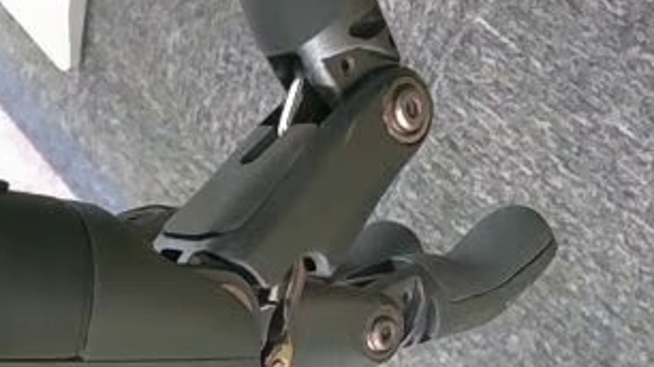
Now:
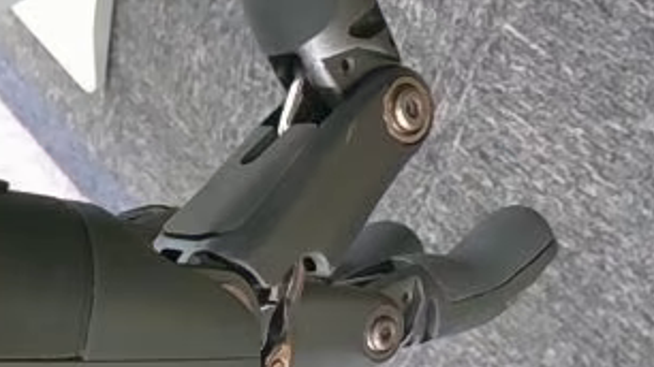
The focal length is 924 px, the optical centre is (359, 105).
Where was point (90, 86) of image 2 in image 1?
[65, 65]
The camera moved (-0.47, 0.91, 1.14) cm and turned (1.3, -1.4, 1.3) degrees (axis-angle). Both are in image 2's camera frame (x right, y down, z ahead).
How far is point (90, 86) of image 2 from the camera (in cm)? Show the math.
Match in image 1: (65, 65)
Lens distortion: small
Corrected for the turn = (65, 65) rotated by (-1.3, 1.4, -1.3) degrees = (89, 93)
Disparity in y = 93 - 86 = 7 px, too small to triangulate
Depth ~ 145.7 cm
